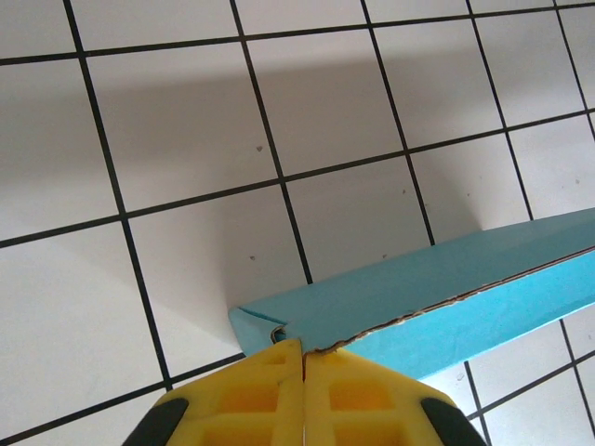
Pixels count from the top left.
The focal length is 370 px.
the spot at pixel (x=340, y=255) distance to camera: 25.1 cm.
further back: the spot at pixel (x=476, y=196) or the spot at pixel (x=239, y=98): The spot at pixel (x=476, y=196).
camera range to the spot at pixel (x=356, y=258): 25.4 cm.
